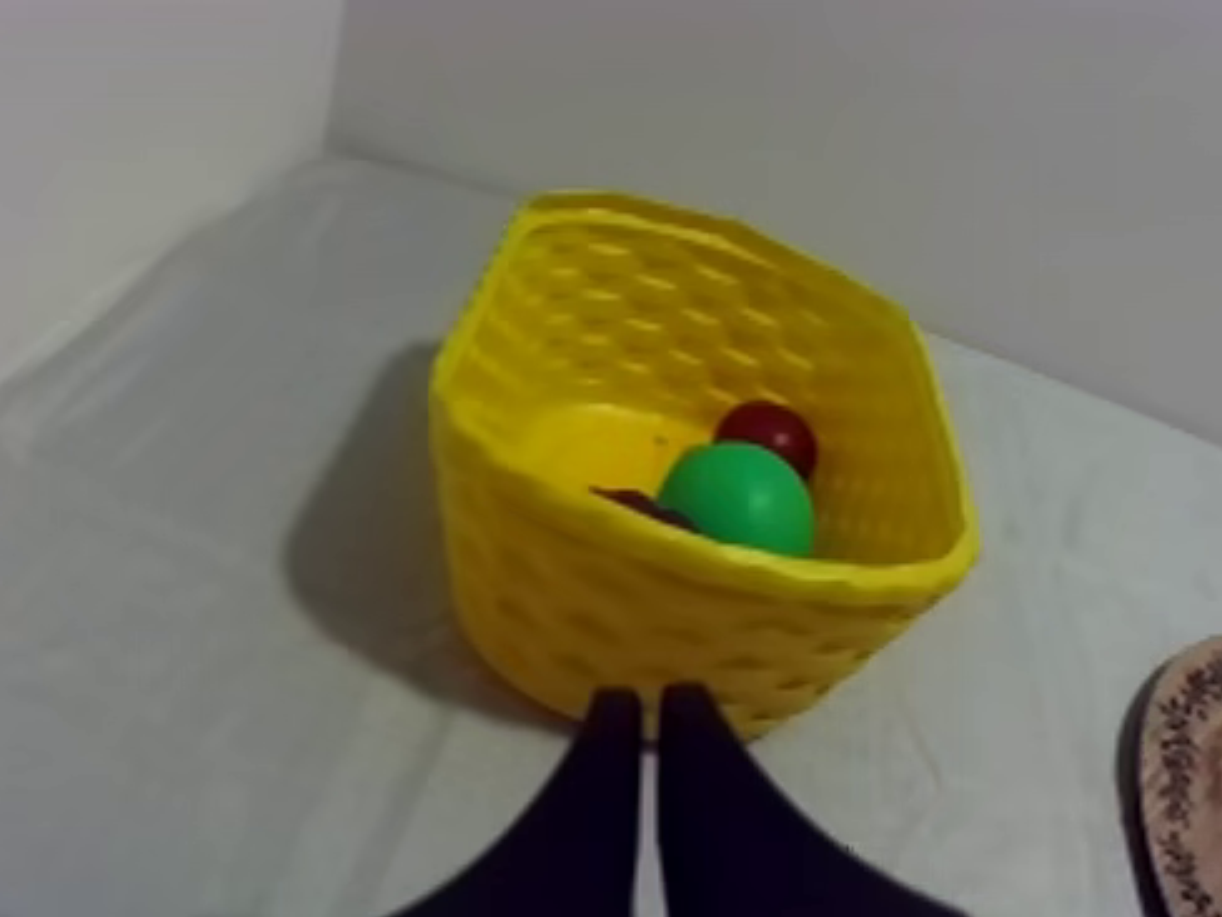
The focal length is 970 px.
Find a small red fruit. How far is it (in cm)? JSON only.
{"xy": [759, 414], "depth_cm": 41.3}
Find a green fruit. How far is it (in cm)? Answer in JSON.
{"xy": [737, 489], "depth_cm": 34.2}
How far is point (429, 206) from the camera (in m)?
0.575
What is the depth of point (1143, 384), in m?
0.564
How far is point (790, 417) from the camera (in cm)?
41.4
